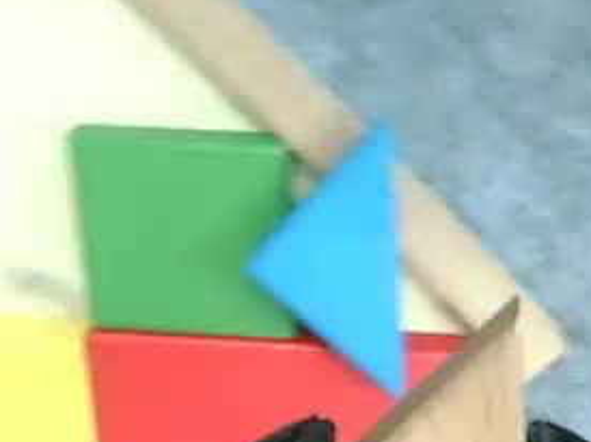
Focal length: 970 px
| depth of the spot at (533, 311) | 16.8 cm |
| the spot at (218, 259) depth from viewpoint | 16.8 cm |
| the spot at (425, 117) distance from the spot at (533, 311) | 3.9 cm |
| direct distance the spot at (359, 283)–the spot at (218, 259) | 2.5 cm |
| depth of the spot at (359, 283) | 16.0 cm |
| spatial distance the spot at (303, 171) to the spot at (292, 98) | 1.2 cm |
| measured depth of the spot at (425, 117) | 16.6 cm |
